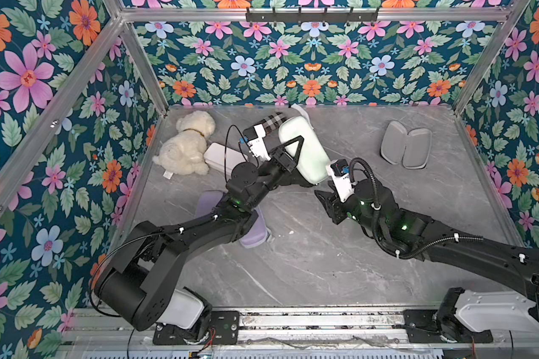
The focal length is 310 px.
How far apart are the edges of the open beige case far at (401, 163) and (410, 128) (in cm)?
15.0
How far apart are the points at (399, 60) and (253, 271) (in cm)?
84.7
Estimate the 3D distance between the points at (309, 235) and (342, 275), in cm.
14.0
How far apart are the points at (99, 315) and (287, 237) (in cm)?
51.6
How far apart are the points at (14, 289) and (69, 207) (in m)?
0.202
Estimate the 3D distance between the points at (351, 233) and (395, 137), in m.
0.407
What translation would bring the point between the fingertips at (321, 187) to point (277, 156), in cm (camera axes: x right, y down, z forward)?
-10.8, -8.5, -9.5
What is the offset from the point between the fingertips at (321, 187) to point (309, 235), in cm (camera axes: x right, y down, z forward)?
-2.6, 16.0, 10.8
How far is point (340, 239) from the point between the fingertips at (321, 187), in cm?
20.3
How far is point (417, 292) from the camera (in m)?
0.805
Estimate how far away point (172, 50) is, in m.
1.064
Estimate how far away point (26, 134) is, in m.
0.643
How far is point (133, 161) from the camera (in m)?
1.073
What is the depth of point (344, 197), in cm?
70.6
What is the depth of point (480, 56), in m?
1.082
